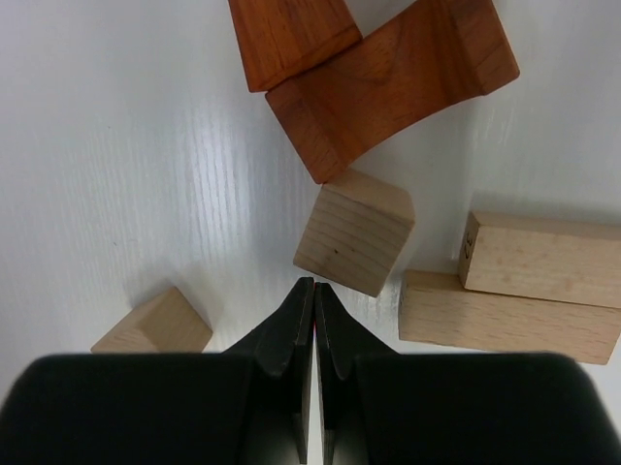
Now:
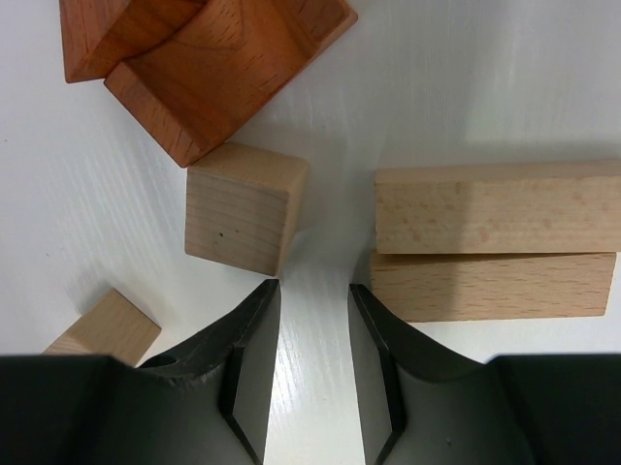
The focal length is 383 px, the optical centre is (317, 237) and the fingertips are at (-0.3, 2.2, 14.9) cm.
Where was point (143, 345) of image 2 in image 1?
[198, 346]
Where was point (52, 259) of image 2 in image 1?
[119, 248]
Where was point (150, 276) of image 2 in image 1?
[218, 279]
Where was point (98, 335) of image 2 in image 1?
[163, 332]
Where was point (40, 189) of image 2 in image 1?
[129, 178]
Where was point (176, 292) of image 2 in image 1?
[239, 297]
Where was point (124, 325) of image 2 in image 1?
[184, 325]
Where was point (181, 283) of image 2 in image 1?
[248, 290]
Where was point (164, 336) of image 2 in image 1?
[215, 339]
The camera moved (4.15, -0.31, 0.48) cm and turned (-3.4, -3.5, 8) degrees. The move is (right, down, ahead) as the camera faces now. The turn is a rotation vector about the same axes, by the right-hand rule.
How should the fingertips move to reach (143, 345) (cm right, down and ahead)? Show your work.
In image 1: (198, 346)
Lens distortion: small
With the camera's turn undone = (198, 346) rotated by (3.4, 3.5, -8) degrees = (239, 334)
Disparity in x = 239 - 143 = 96 px
Pixels from centre = 239 - 317 = -78 px
Depth = (focal length * move right - pixels from centre * move ahead) / disparity = (383 * 4.15 - (-78) * 0.48) / 96 = (1589.45 - (-37.44)) / 96 = 1626.89 / 96 = 16.9 cm
Right of the camera = (x - centre x) * depth / focal length = (143 - 317) * 16.9 / 383 = -7.7 cm
Down from the camera = (y - centre y) * depth / focal length = (345 - 237) * 16.9 / 383 = 4.8 cm
Offset = (right, down, depth) - fingertips = (-7.7, 4.8, 16.9) - (-0.3, 2.2, 14.9) = (-7.4, 2.6, 2.0) cm
Would the fingertips close on that exact spot? no
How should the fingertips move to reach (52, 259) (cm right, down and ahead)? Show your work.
In image 1: (119, 248)
Lens distortion: small
With the camera's turn undone = (119, 248) rotated by (3.4, 3.5, -8) degrees = (150, 250)
Disparity in x = 150 - 52 = 98 px
Pixels from centre = 150 - 317 = -167 px
Depth = (focal length * move right - pixels from centre * move ahead) / disparity = (383 * 4.15 - (-167) * 0.48) / 98 = (1589.45 - (-80.16)) / 98 = 1669.61 / 98 = 17.0 cm
Right of the camera = (x - centre x) * depth / focal length = (52 - 317) * 17.0 / 383 = -11.8 cm
Down from the camera = (y - centre y) * depth / focal length = (259 - 237) * 17.0 / 383 = 1.0 cm
Offset = (right, down, depth) - fingertips = (-11.8, 1.0, 17.0) - (-0.3, 2.2, 14.9) = (-11.5, -1.2, 2.1) cm
Would the fingertips close on that exact spot? no
